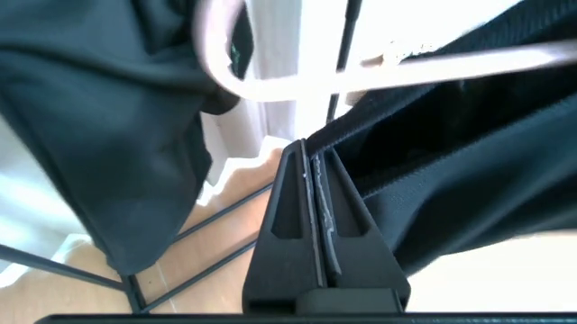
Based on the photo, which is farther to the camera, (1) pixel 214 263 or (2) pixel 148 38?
(1) pixel 214 263

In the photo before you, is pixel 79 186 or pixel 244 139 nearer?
pixel 79 186

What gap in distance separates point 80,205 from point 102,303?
98.5 cm

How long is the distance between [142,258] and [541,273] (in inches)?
50.51

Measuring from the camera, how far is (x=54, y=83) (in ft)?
0.612

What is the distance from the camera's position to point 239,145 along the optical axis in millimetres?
1125

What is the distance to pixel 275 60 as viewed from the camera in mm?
858

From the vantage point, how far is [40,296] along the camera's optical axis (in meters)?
1.021

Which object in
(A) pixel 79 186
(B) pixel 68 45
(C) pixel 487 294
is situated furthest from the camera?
(C) pixel 487 294

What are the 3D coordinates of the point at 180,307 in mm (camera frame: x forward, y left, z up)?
(968, 347, -484)

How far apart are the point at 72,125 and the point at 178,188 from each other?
19.1 cm

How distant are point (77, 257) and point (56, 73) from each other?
117.1cm

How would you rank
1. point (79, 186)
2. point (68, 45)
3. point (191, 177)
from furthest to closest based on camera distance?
point (191, 177), point (79, 186), point (68, 45)

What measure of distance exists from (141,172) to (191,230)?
854mm

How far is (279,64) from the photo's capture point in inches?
34.31

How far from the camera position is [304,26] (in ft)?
2.487

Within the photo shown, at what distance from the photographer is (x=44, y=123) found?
193 millimetres

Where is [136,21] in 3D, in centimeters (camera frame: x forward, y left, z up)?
(27.7, 14.1, 13.4)

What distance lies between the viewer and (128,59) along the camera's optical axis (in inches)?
9.61

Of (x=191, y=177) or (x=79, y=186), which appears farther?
(x=191, y=177)

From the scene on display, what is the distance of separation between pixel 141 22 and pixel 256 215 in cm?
90.8

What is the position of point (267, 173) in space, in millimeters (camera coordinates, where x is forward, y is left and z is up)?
(1225, 75, -46)

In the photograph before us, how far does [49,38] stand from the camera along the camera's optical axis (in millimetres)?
175
